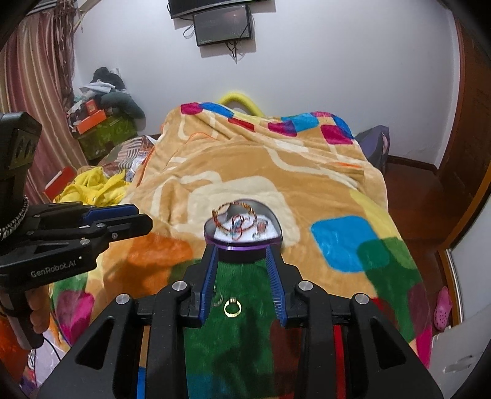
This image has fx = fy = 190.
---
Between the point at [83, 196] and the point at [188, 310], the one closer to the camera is the point at [188, 310].
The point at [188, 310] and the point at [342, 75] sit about 60.8 inches from each other.
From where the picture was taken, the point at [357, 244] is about 9.2 inches away.
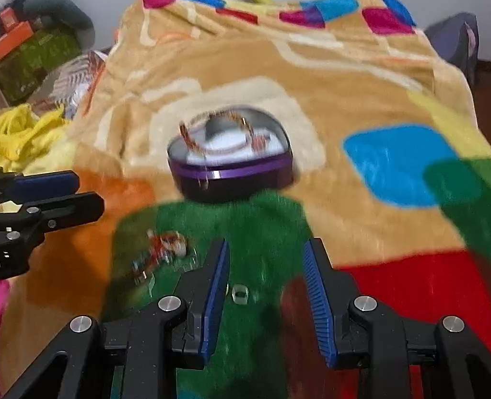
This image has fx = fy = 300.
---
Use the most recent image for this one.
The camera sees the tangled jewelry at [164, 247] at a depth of 8.5 inches.
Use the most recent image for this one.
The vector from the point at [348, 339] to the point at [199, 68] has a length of 14.8 inches.
